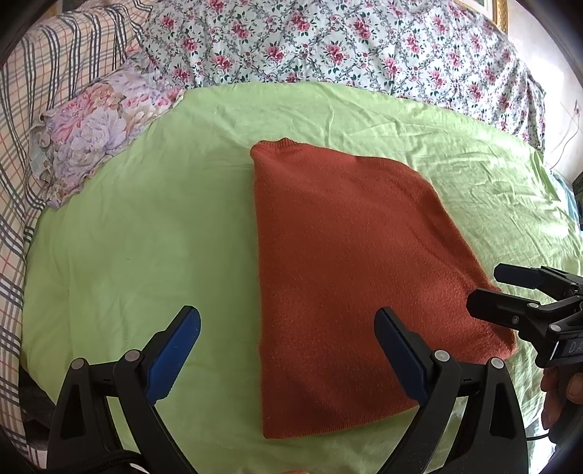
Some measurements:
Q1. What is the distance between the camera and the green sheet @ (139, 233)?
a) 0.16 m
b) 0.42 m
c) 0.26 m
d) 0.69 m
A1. c) 0.26 m

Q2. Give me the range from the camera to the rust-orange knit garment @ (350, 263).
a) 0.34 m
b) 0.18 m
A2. b) 0.18 m

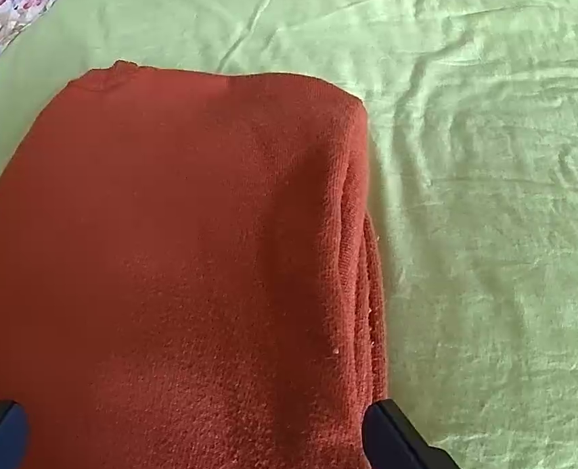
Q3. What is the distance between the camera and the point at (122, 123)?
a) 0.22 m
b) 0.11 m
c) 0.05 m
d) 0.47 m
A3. a) 0.22 m

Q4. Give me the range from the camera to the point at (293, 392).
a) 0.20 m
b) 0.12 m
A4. b) 0.12 m

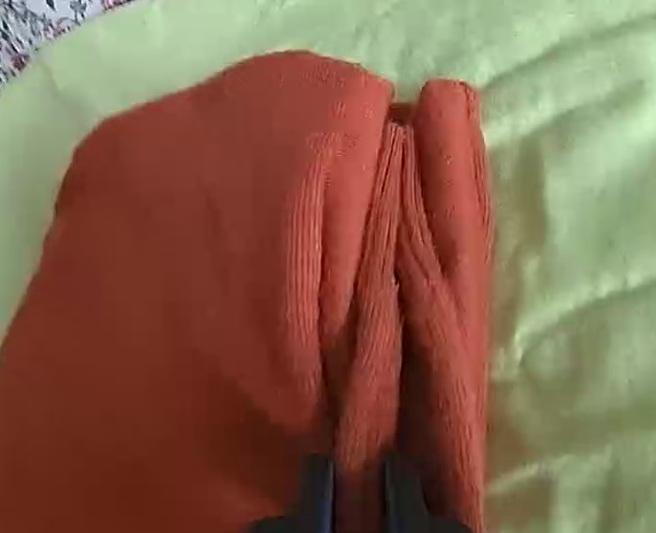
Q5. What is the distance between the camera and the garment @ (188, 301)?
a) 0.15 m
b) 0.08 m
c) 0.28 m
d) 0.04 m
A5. a) 0.15 m

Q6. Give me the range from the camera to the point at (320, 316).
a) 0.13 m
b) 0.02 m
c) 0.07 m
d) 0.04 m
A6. a) 0.13 m

